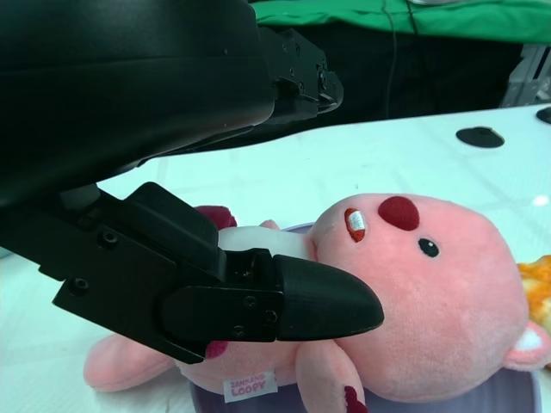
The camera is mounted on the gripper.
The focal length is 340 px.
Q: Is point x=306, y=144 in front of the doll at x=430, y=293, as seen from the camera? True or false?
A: false
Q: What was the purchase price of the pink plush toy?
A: The photo cannot tell.
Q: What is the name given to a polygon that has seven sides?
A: A heptagon.
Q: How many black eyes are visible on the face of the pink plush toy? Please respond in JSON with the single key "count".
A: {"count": 1}
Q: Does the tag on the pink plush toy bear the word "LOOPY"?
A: Yes, the word "LOOPY" is printed on the tag.
